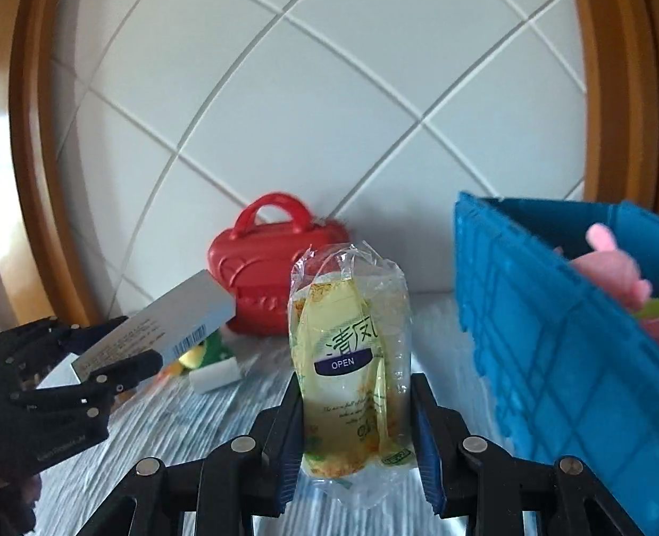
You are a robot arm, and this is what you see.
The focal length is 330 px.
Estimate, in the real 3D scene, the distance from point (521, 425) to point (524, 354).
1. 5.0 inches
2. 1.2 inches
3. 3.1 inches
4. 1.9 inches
3
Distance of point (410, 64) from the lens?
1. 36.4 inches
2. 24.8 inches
2
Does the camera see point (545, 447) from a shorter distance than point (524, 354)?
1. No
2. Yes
2
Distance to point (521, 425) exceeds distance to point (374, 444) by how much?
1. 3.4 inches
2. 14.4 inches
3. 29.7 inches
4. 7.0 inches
4
